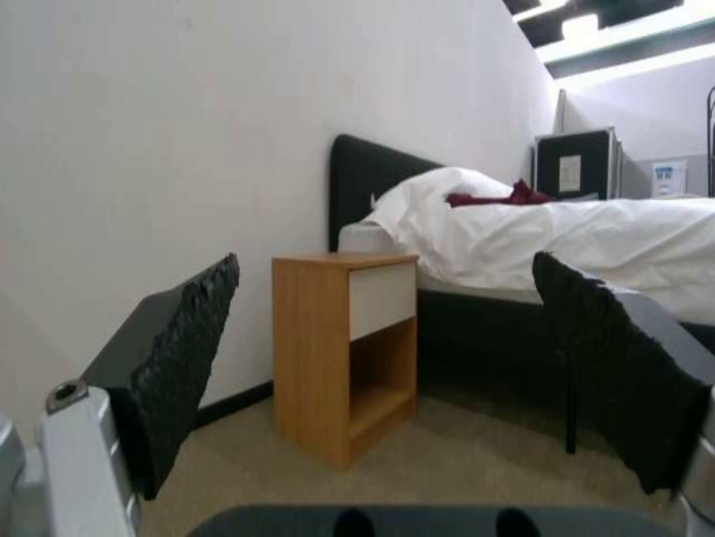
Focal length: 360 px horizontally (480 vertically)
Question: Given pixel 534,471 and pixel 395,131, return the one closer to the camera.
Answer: The closer one is pixel 534,471.

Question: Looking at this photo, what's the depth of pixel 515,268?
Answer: Roughly 112.0 centimetres.

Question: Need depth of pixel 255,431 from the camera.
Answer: 118.8 centimetres.

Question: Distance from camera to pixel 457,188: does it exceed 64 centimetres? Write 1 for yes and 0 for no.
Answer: 1

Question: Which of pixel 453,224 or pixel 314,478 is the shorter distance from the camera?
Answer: Pretty sure it's pixel 314,478.

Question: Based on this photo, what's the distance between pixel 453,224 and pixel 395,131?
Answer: 88.5 centimetres

